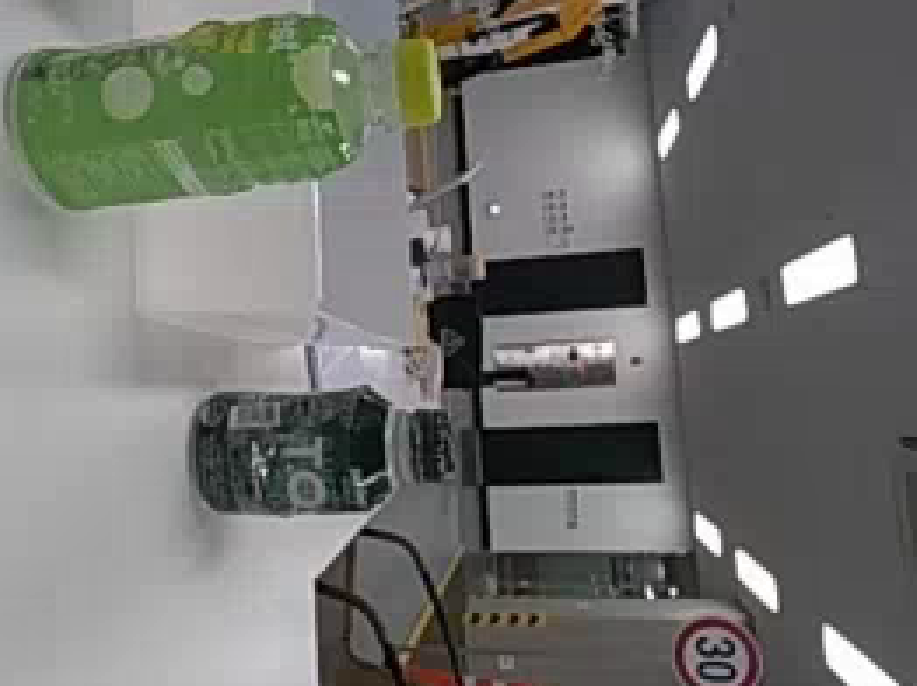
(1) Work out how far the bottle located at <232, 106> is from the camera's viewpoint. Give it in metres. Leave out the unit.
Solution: 0.254
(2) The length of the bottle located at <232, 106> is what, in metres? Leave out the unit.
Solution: 0.154
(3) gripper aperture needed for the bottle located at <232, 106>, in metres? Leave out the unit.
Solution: 0.060
